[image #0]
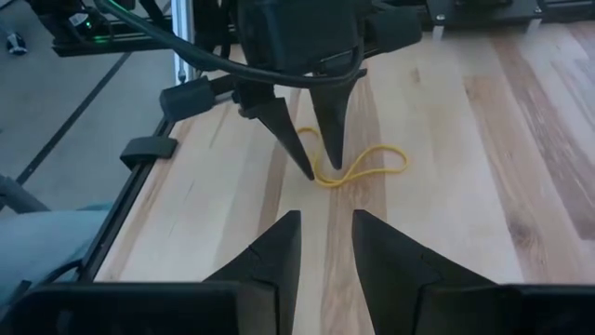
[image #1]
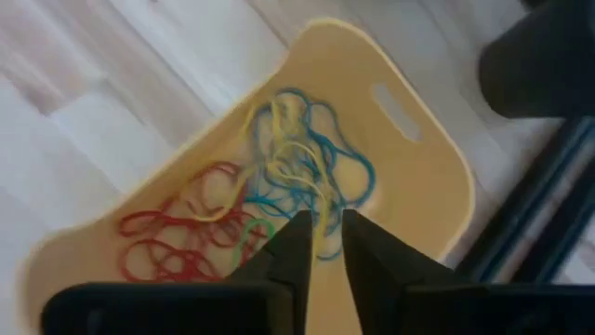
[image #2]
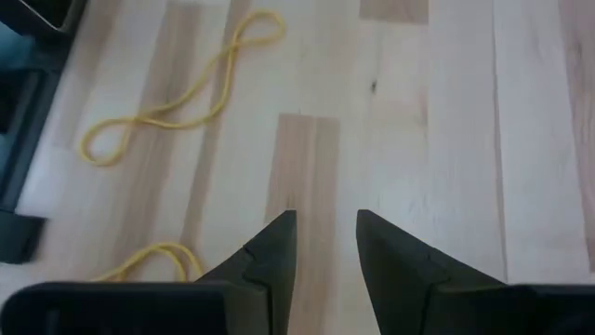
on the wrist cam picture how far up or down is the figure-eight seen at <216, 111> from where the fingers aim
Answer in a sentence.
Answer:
In the gripper's frame, the figure-eight seen at <216, 111> sits relative to its pointing line, up or down, at 25 millimetres up.
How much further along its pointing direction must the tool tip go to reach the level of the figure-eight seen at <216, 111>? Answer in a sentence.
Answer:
The forward distance from the fingertips along the approach axis to the figure-eight seen at <216, 111> is 92 millimetres.
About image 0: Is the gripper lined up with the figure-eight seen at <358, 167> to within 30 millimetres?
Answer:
no
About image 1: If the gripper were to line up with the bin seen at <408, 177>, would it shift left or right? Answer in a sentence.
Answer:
To grasp the bin seen at <408, 177>, the jaws have to slide right.
